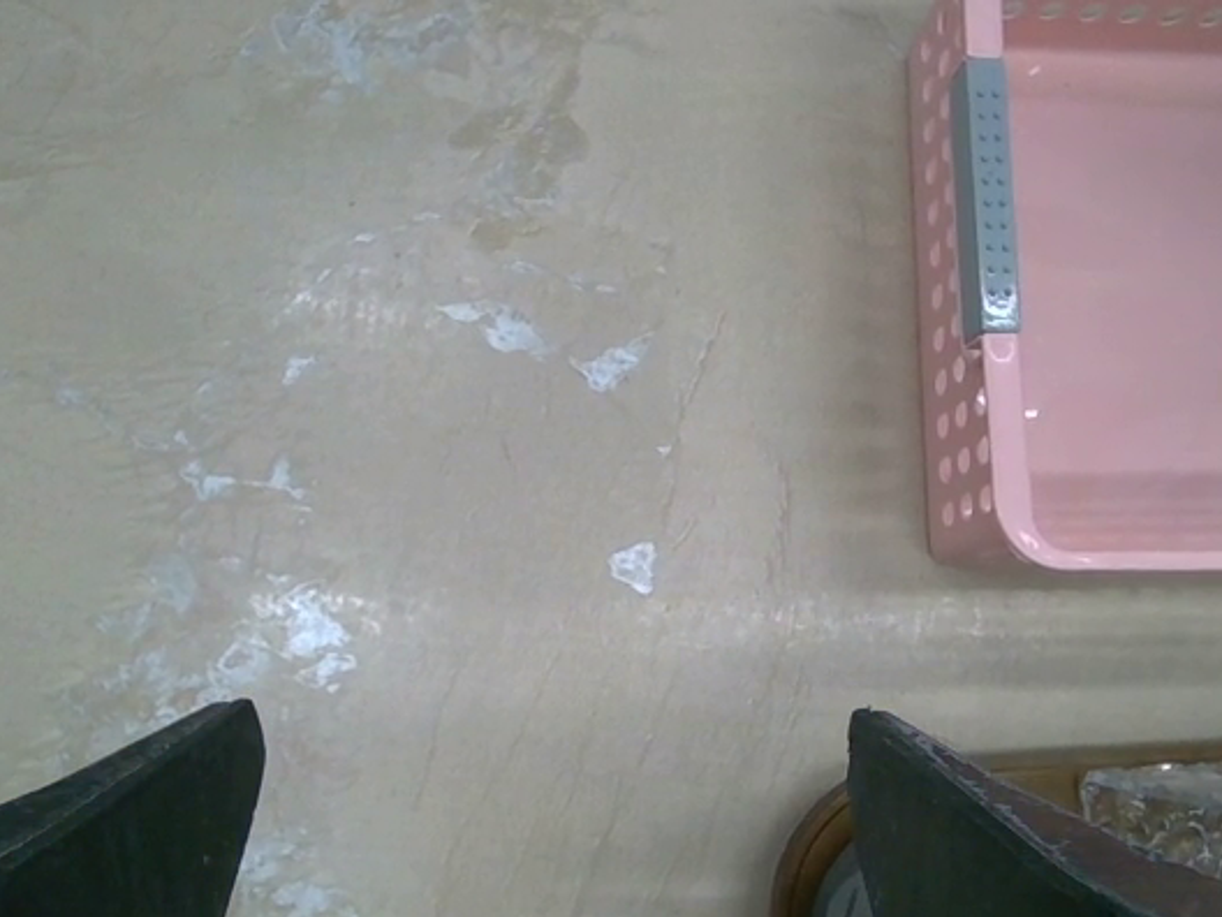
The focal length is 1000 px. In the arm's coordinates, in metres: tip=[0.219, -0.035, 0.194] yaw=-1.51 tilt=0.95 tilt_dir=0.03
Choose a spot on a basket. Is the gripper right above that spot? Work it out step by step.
Basket: pixel (1149, 144)
Going straight down, the gripper lands at: (548, 697)
Error right in the picture ≈ 0.220 m
Error up in the picture ≈ 0.205 m
Picture right, in the arm's axes = (cos(yaw), sin(yaw)) = (cos(-1.51), sin(-1.51)) = (0.061, -0.998)
Picture up, in the arm's axes = (-sin(yaw), cos(yaw)) = (0.998, 0.061)
Move = error right × picture right + error up × picture up = 0.220 × (0.061, -0.998) + 0.205 × (0.998, 0.061) = (0.218, -0.207) m
New position = tip + move = (0.219, -0.035) + (0.218, -0.207) = (0.437, -0.242) m
Length of the move = √(0.218² + (-0.207)²) = 0.301 m
Lined up (within 0.02 m)? 0.301 ≥ 0.02, so no
